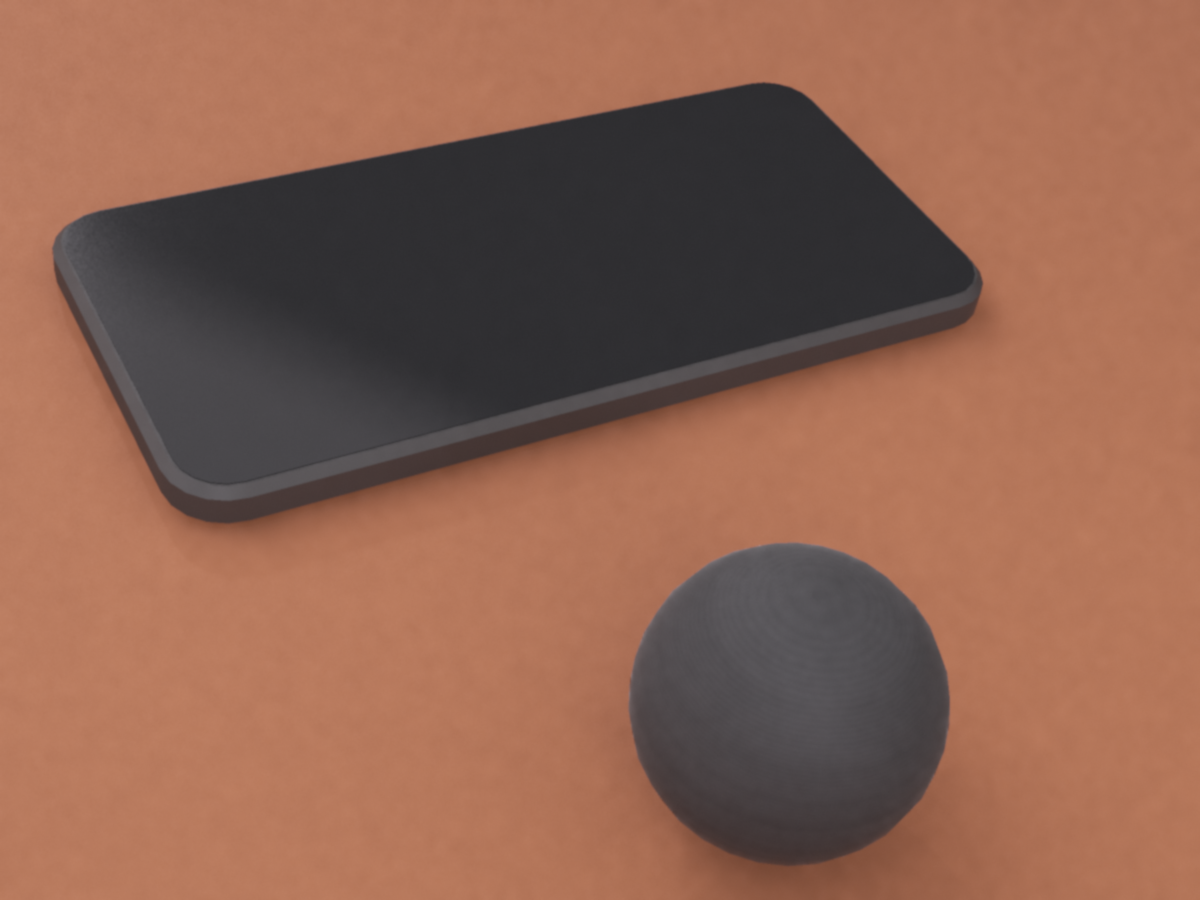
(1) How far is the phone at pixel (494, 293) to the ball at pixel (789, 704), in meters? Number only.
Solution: 0.121
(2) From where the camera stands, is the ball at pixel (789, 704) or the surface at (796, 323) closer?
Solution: ball at pixel (789, 704)
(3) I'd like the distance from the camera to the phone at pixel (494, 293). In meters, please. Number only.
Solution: 0.331
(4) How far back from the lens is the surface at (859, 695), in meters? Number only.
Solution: 0.235
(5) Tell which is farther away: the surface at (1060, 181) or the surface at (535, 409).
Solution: surface at (1060, 181)
